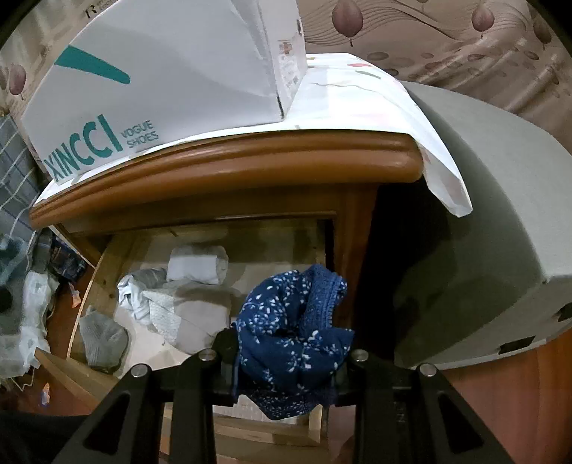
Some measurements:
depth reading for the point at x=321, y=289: 3.7 inches
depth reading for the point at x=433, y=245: 9.2 inches
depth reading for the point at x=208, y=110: 4.4 inches
